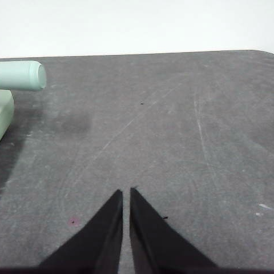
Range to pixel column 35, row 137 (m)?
0.364 meters

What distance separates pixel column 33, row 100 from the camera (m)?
0.459 meters

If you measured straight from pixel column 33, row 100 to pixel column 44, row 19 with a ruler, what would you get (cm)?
27.9 centimeters

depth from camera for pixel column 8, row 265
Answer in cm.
21.0 centimeters

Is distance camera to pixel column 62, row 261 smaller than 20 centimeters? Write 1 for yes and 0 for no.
1

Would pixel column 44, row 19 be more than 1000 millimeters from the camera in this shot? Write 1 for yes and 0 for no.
0

